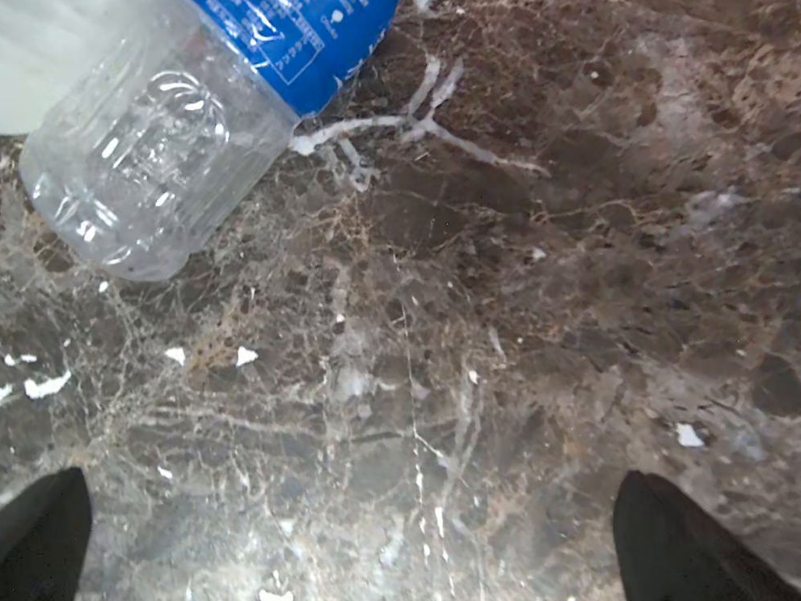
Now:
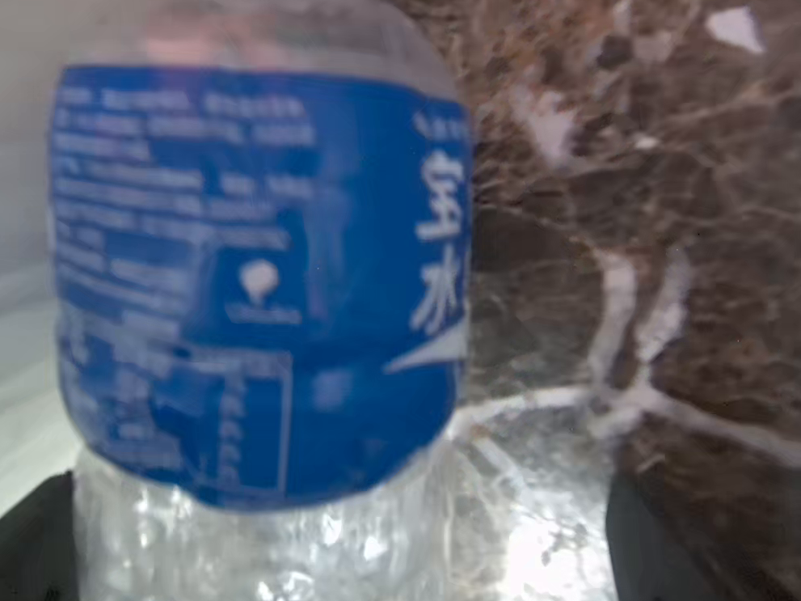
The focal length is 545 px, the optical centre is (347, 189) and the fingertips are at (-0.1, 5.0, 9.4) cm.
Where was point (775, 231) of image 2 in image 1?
[498, 58]
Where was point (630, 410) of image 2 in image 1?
[420, 130]
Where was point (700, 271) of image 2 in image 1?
[466, 70]
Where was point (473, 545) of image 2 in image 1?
[319, 199]
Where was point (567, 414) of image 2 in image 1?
[390, 129]
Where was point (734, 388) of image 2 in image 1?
[465, 123]
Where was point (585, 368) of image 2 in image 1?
[405, 108]
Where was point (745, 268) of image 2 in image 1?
[483, 72]
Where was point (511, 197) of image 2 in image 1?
[395, 21]
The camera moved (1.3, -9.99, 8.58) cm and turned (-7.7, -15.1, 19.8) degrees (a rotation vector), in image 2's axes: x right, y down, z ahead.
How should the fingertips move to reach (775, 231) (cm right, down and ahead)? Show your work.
Match in image 1: (498, 58)
Lens distortion: small
Without the rotation = (498, 58) rotated by (7.7, 15.1, -19.8) degrees = (600, -119)
Disparity in y = -119 - 231 = -350 px
Pixels from centre = -119 - 189 = -308 px
Depth = (focal length * move down - pixels from centre * move ahead) / disparity = (545 * (-9.99) - (-308) * 8.58) / (-350) = (-5444.55 - (-2642.64)) / (-350) = -2801.91 / (-350) = 8.0 cm
Right of the camera = (x - centre x) * depth / focal length = (775 - 347) * 8.0 / 545 = 6.3 cm
Down from the camera = (y - centre y) * depth / focal length = (231 - 189) * 8.0 / 545 = 0.6 cm
Offset = (right, down, depth) - fingertips = (6.3, 0.6, 8.0) - (-0.1, 5.0, 9.4) = (6.4, -4.4, -1.4) cm
Between the fingers? no
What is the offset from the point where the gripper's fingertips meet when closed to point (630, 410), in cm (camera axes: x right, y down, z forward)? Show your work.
Match in image 1: (420, 130)
Lens distortion: small
Without the rotation = (420, 130) rotated by (7.7, 15.1, -19.8) degrees = (536, -1)
Disparity in y = -1 - 410 = -411 px
Pixels from centre = -1 - 189 = -190 px
Depth = (focal length * move down - pixels from centre * move ahead) / disparity = (545 * (-9.99) - (-190) * 8.58) / (-411) = (-5444.55 - (-1630.2)) / (-411) = -3814.35 / (-411) = 9.3 cm
Right of the camera ~ 4.8 cm
Down from the camera ~ 3.5 cm
Offset = (right, down, depth) - fingertips = (4.8, 3.5, 9.3) - (-0.1, 5.0, 9.4) = (4.9, -1.5, -0.1) cm
Between the fingers? maybe
